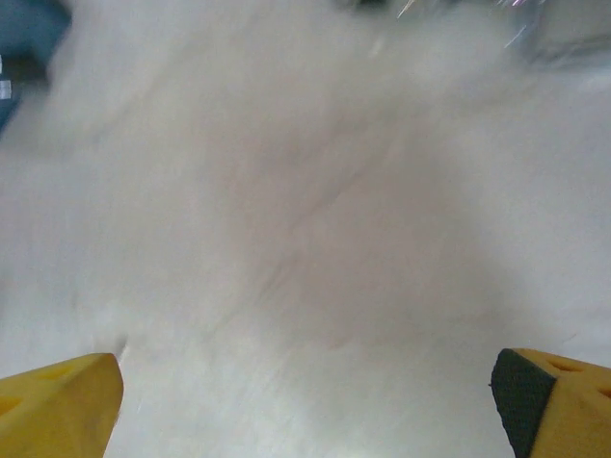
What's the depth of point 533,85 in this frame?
18.3cm
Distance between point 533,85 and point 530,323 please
11.4cm
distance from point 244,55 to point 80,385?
24.0cm
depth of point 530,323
17.1cm
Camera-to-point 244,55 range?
26.3cm
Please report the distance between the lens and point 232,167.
25.4cm
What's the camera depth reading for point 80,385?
7.8cm
